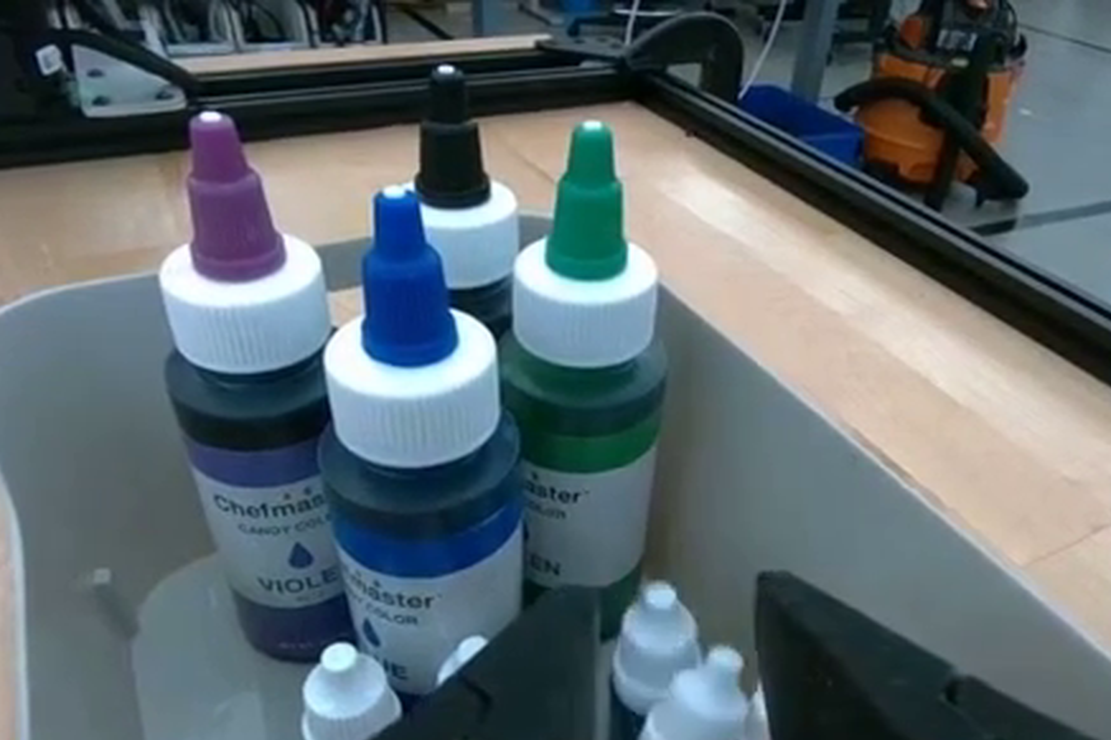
proximity winner the taller blue bottle at (x=423, y=443) vs the small white-capped bottle at (x=659, y=649) - the taller blue bottle
width (the taller blue bottle at (x=423, y=443)) - 0.033 m
the white cap at (x=349, y=698) depth - 0.139 m
